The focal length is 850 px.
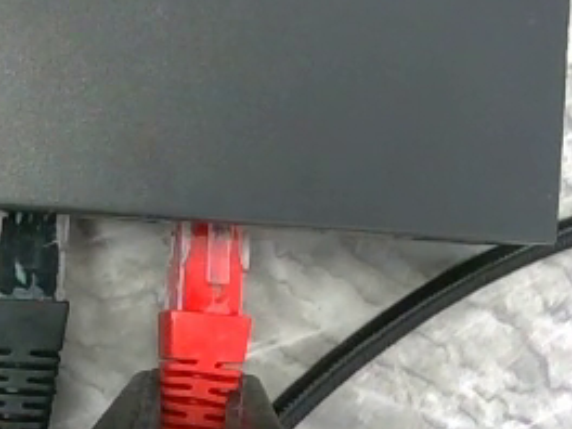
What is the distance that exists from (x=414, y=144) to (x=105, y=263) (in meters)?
0.06

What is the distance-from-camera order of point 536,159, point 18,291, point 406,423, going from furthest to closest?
point 406,423
point 536,159
point 18,291

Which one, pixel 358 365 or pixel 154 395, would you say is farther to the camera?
pixel 358 365

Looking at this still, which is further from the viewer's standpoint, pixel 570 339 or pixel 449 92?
pixel 570 339

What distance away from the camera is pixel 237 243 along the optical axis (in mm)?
133

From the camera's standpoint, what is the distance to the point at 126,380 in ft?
0.48

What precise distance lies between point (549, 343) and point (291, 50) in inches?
3.47

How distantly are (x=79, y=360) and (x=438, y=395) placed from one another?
72 millimetres

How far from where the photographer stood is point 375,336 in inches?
6.39

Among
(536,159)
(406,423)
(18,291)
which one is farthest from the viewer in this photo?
(406,423)

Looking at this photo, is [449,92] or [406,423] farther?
[406,423]

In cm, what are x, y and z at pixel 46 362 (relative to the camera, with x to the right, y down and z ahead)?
(-3.6, 2.2, 12.4)

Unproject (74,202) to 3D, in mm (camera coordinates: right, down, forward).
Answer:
(-30, -2, 119)

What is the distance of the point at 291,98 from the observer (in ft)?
0.43

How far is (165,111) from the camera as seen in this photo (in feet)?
0.41

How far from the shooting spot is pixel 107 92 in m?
0.12

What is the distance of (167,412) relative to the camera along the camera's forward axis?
0.13 m

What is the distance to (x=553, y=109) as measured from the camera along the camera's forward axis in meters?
0.15

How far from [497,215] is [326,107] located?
3.5 centimetres

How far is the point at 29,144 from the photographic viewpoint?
11.7 cm

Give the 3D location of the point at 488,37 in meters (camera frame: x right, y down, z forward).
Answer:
(0.033, -0.028, 0.144)

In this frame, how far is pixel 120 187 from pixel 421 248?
0.228 ft
